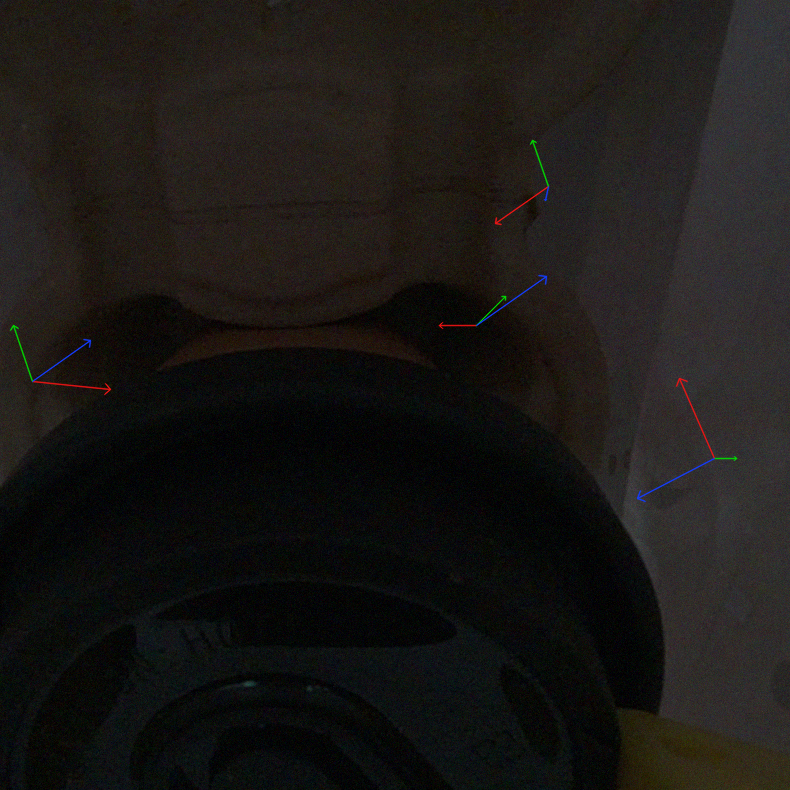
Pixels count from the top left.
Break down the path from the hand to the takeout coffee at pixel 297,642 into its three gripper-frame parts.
Left by 0.1 centimetres; up by 2.7 centimetres; back by 1.3 centimetres

